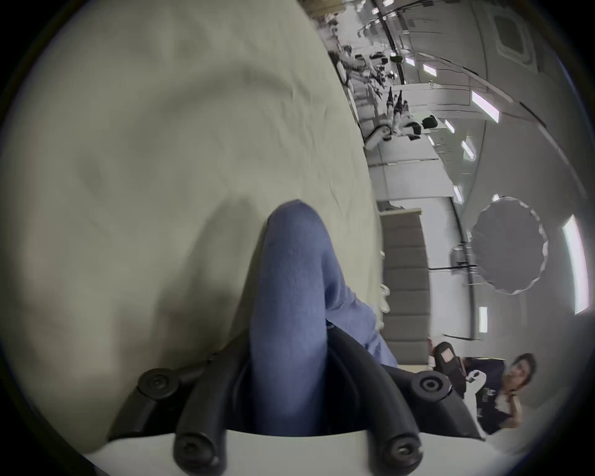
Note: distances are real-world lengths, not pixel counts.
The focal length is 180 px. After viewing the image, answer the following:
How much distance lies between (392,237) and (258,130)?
4.369 feet

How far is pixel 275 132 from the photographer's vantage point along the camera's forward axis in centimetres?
11.5

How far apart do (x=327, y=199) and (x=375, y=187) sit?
318.9cm

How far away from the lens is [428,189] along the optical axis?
240.0cm

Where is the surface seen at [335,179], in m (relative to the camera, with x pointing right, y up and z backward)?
(0.057, 0.091, -0.257)

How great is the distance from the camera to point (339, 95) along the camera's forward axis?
1.365 feet

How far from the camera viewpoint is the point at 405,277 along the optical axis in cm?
101.6

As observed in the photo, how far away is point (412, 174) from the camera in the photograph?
269.3 cm

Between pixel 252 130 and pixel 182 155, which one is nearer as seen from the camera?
pixel 182 155

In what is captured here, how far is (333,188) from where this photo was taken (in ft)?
0.800

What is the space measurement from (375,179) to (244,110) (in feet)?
11.468

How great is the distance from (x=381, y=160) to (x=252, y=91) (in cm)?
393.0

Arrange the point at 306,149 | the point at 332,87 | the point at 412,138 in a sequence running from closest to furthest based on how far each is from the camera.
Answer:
the point at 306,149
the point at 332,87
the point at 412,138

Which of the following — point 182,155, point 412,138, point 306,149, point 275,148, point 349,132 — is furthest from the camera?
point 412,138

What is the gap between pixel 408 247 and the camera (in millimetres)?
1106

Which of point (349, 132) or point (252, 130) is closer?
point (252, 130)

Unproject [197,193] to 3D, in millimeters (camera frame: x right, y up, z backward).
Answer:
(-42, 19, -64)

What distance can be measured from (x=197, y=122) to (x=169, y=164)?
0.026 metres

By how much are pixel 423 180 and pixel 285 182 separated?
3449 millimetres

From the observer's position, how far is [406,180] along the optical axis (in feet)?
8.856

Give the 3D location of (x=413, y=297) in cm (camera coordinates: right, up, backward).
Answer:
(74.2, -37.5, -93.8)

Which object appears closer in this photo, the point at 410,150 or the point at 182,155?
the point at 182,155

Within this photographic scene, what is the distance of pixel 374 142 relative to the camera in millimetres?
2254
